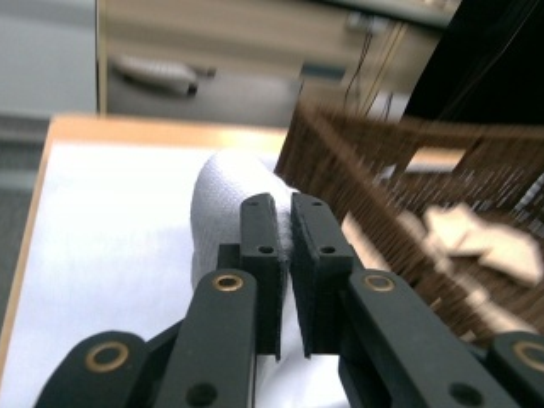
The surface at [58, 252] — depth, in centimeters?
26.9cm from the camera.
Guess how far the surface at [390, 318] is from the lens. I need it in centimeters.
The depth is 6.3cm.
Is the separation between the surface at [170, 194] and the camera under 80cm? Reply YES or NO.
YES
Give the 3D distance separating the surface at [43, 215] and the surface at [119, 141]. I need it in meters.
Best guess: 0.148m.
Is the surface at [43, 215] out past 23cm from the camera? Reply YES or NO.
YES
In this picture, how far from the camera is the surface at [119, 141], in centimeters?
About 41.5cm.
